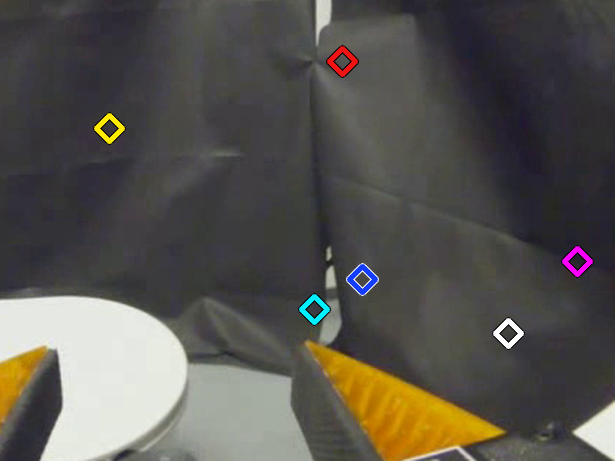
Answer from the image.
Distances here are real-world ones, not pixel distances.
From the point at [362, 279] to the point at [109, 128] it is 0.700 m.
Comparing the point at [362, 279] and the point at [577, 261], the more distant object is the point at [362, 279].
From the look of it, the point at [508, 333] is 0.645 m from the camera.
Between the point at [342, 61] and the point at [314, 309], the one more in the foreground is the point at [342, 61].
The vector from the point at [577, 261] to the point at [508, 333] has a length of 0.171 m.
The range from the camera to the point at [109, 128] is 1.006 m.
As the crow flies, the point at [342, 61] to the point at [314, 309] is 0.688 m.
